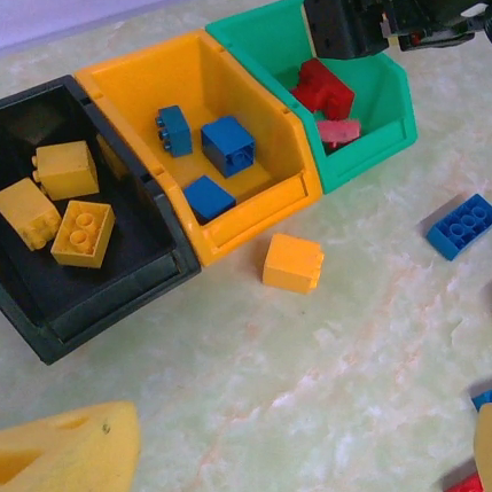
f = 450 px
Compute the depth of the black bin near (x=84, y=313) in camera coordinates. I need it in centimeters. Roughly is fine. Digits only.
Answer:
30
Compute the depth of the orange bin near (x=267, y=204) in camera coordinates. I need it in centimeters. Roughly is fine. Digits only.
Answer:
36
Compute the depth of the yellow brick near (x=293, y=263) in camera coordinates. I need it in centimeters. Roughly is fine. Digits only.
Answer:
35
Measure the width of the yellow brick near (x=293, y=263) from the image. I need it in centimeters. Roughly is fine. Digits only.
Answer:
4
